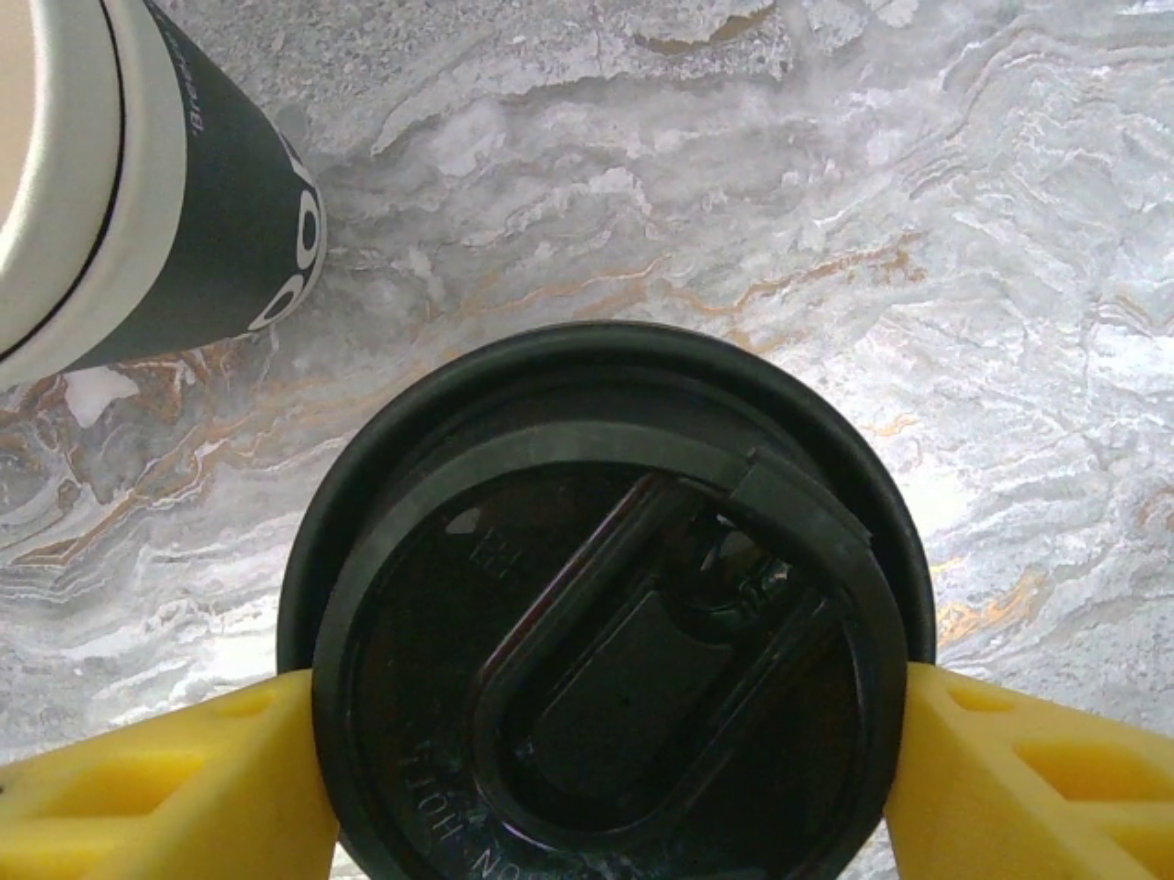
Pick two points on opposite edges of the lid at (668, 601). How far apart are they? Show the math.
Real size ≈ 6.4 cm
Edge pixels: (329, 600), (896, 603)
Size in the image = √((896 - 329)² + (603 - 600)²) = 567 px
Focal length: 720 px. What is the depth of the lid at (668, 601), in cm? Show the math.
Distance from the camera = focal length · real size / size in the image = 720 · 6.4 / 567 = 8.1 cm
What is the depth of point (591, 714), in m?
0.08
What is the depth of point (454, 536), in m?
0.08
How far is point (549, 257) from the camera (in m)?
0.21
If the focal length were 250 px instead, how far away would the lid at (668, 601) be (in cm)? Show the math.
Distance from the camera = focal length · real size / size in the image = 250 · 6.4 / 567 = 2.8 cm
